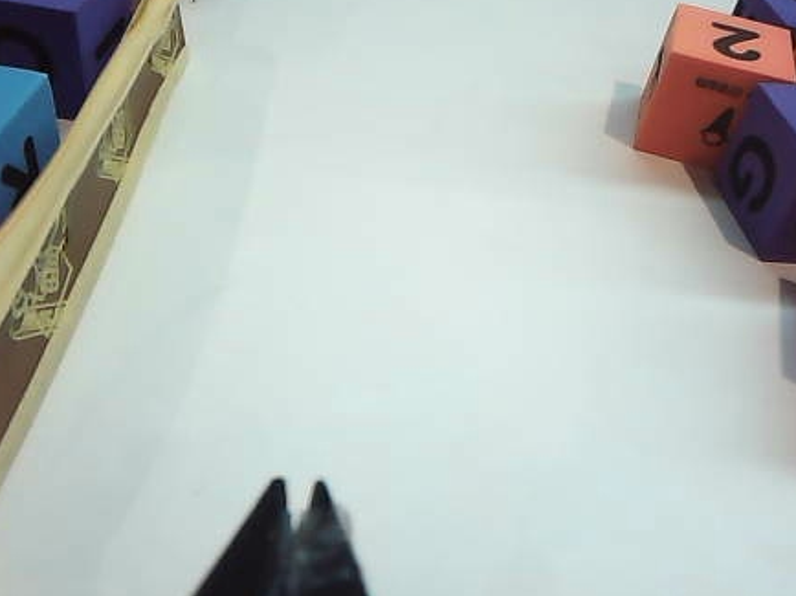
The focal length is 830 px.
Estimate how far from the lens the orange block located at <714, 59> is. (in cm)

34.3

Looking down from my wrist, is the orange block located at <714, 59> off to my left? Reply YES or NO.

NO.

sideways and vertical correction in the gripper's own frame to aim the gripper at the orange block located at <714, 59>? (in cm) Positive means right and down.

(14.5, 4.4)

